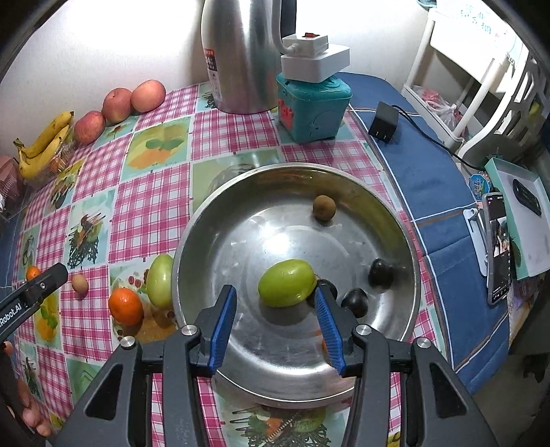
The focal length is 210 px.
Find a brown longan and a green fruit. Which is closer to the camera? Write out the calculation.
Brown longan: pixel (323, 207), depth ≈ 21.2 cm
Green fruit: pixel (287, 282), depth ≈ 16.6 cm
Compare the depths: 16.6 < 21.2
Closer: green fruit
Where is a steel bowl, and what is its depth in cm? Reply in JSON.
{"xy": [395, 237], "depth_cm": 19.3}
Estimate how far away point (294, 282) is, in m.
0.17
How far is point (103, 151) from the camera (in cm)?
27.7
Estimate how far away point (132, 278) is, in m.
0.20
